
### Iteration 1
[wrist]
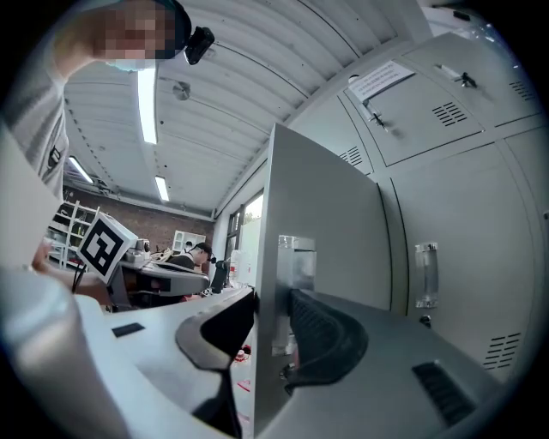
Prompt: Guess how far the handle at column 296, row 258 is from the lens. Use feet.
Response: 0.3

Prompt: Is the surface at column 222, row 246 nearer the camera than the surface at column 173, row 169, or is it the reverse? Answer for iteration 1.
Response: surface at column 173, row 169

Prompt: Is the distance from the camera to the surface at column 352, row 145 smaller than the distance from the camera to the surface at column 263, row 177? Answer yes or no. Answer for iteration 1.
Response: yes


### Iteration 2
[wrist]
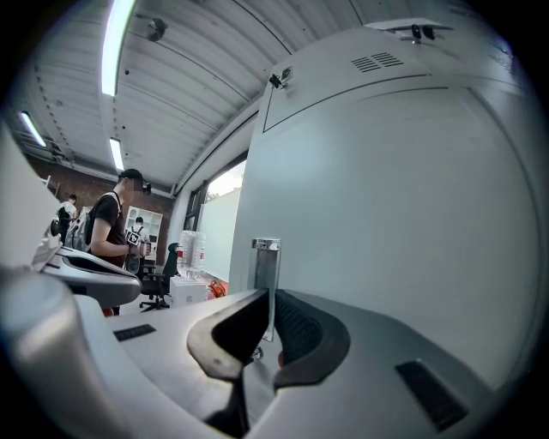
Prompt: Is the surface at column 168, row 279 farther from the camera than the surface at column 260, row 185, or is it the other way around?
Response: surface at column 168, row 279

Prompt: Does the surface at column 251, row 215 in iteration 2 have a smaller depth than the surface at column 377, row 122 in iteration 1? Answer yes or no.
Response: yes

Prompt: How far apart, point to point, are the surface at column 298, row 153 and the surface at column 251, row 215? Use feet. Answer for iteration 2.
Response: 0.3

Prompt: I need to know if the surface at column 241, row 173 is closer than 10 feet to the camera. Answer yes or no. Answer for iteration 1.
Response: yes

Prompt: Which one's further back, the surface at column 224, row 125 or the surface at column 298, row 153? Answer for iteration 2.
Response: surface at column 224, row 125

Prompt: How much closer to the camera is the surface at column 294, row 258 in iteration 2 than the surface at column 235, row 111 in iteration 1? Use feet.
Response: 3.8

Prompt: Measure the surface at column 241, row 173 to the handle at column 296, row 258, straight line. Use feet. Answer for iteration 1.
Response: 8.6

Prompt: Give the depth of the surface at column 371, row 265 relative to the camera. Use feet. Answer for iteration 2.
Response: 0.2

